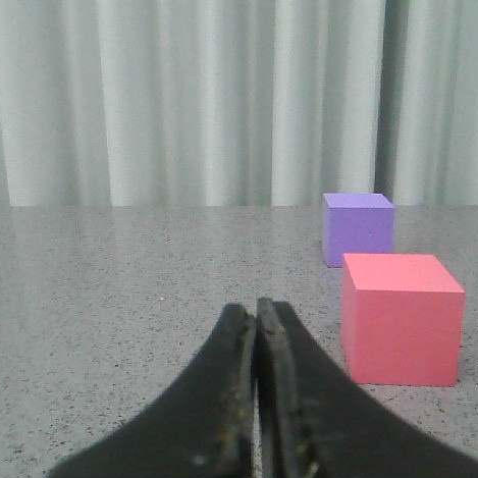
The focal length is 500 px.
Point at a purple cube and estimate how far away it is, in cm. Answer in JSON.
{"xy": [357, 219], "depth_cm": 46.7}
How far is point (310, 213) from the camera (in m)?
0.677
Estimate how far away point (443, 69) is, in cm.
69.1
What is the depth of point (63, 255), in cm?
52.1
